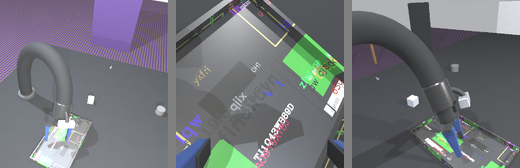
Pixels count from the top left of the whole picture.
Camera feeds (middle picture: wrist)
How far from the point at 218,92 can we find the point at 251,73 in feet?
0.110

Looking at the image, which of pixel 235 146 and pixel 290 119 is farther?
pixel 290 119

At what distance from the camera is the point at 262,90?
0.131 meters

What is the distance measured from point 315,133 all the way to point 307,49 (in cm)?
8.3

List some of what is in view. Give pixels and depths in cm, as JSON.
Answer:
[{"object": "tray", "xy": [253, 95], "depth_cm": 12.7}]

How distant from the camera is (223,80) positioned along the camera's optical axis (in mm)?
123

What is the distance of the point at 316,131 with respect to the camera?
0.447 ft

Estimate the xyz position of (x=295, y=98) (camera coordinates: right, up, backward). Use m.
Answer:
(0.033, -0.013, -0.139)

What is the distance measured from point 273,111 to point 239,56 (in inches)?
2.24

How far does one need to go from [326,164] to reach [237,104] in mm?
89

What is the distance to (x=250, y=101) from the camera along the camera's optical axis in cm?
12.5

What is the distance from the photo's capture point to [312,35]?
174 mm

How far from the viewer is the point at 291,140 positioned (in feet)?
0.414

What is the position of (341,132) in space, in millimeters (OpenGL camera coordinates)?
(74, -44, -138)

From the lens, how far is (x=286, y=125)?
12.9 centimetres

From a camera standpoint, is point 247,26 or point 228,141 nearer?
point 228,141

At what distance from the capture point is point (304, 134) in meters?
0.132
